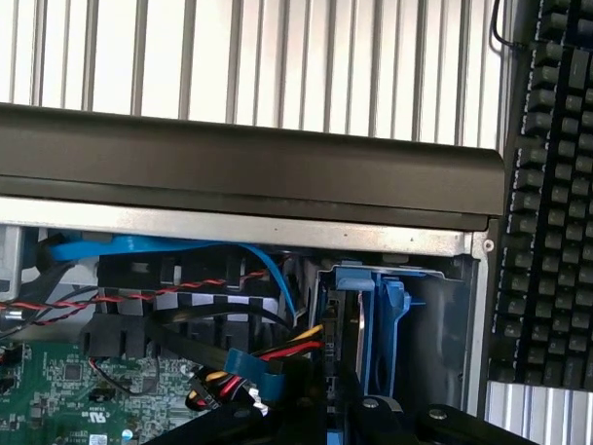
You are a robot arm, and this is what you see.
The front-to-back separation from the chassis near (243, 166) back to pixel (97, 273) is 63 mm.
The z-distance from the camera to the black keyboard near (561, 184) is 318 mm.
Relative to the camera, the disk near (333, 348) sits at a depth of 176 mm.
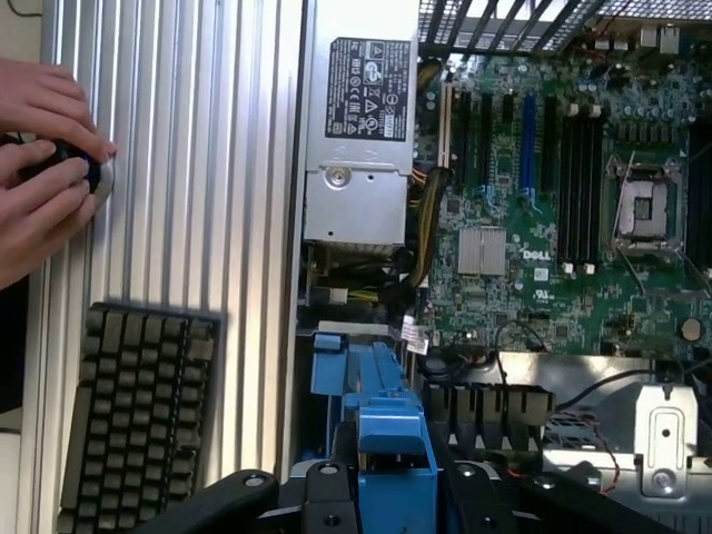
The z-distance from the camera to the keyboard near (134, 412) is 414 mm.
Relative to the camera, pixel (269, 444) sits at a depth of 435 mm.
